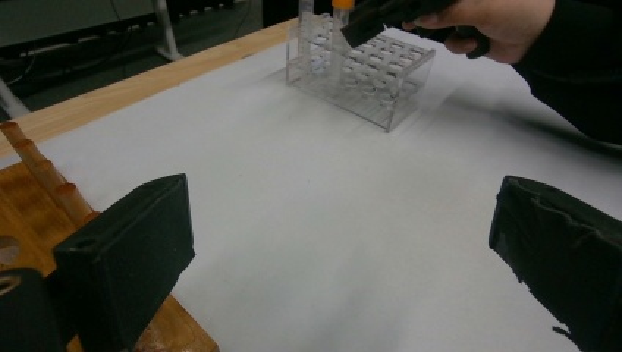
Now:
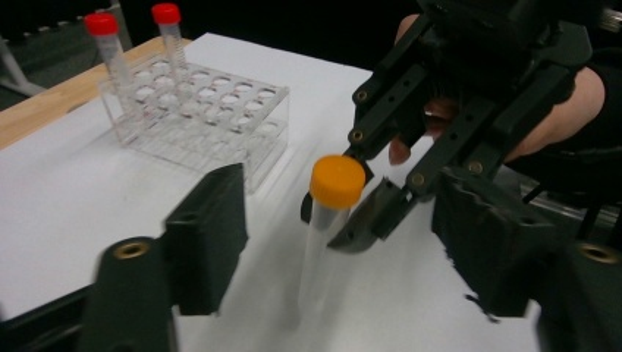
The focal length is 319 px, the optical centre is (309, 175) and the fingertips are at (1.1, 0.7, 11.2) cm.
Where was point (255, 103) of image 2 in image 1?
[407, 58]
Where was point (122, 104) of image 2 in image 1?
[299, 49]
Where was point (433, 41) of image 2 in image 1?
out of view
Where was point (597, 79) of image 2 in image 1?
out of view
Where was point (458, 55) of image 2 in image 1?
out of view
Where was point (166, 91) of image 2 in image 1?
[335, 42]
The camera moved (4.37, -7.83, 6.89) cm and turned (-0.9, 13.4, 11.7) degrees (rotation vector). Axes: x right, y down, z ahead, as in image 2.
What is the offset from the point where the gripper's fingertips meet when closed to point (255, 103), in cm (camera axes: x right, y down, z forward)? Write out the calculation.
Same point in image 1: (407, 58)
Lens distortion: small
Without the rotation = (407, 58) rotated by (0.9, -13.4, -11.7) degrees = (305, 47)
Disparity in y = 47 - 103 = -56 px
Pixels from centre = 47 - 175 = -128 px
Depth = (focal length * move down - pixels from centre * move ahead) / disparity = (319 * (-7.83) - (-128) * 6.89) / (-56) = (-2497.77 - (-881.92)) / (-56) = -1615.85 / (-56) = 28.9 cm
Right of the camera = (x - centre x) * depth / focal length = (255 - 309) * 28.9 / 319 = -4.9 cm
Down from the camera = (y - centre y) * depth / focal length = (103 - 175) * 28.9 / 319 = -6.5 cm
From the fingertips = (right, down, depth) - fingertips = (-4.9, -6.5, 28.9) - (1.1, 0.7, 11.2) = (-6.0, -7.2, 17.7) cm
Would closing now pinch that exact spot? no
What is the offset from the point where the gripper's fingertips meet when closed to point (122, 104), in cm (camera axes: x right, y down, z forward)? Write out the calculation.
Same point in image 1: (299, 49)
Lens distortion: small
Without the rotation = (299, 49) rotated by (0.9, -13.4, -11.7) degrees = (195, 50)
Disparity in x = 195 - 122 = 73 px
Pixels from centre = 195 - 309 = -114 px
Depth = (focal length * move right - pixels from centre * move ahead) / disparity = (319 * 4.37 - (-114) * 6.89) / 73 = (1394.03 - (-785.46)) / 73 = 2179.49 / 73 = 29.9 cm
Right of the camera ≈ -17.7 cm
Down from the camera ≈ -6.7 cm
From the fingertips = (right, down, depth) - fingertips = (-17.7, -6.7, 29.9) - (1.1, 0.7, 11.2) = (-18.8, -7.4, 18.7) cm
Would closing now pinch that exact spot? no
